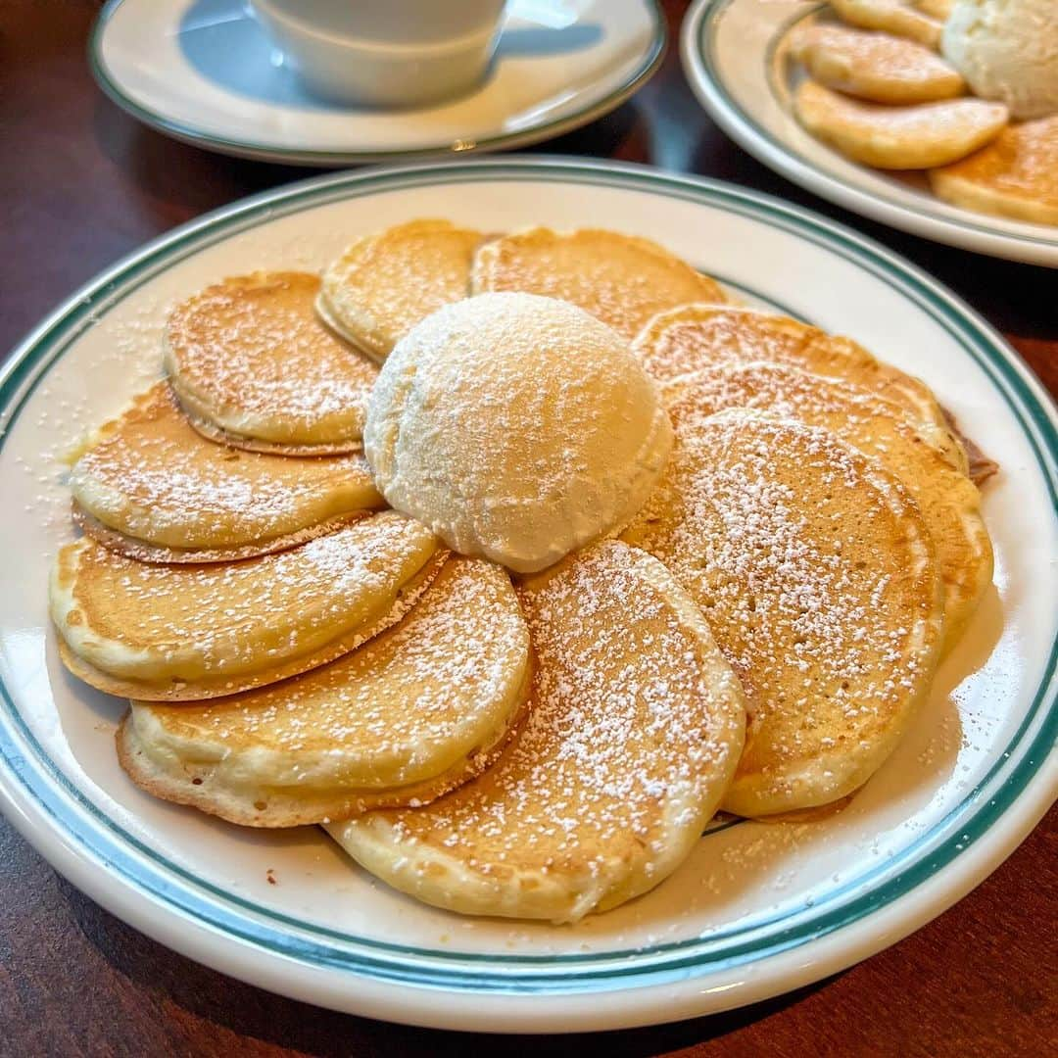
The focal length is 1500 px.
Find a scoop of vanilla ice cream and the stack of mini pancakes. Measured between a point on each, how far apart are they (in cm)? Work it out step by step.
Scoop of vanilla ice cream: at (516, 428), depth ~ 34.9 cm
Stack of mini pancakes: at (476, 652), depth ~ 32.3 cm
Gap across the image ~ 5.1 cm
Depth gap = 34.9 - 32.3 = 2.6 cm
Distance = sqrt(gap across the image**2 + depth gap**2) = sqrt(5.1**2 + 2.6**2) = 5.7 cm
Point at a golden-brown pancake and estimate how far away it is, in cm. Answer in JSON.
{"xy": [353, 716], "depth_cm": 31.4}
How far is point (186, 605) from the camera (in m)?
0.334
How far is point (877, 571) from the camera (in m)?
0.341
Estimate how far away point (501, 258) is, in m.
0.418
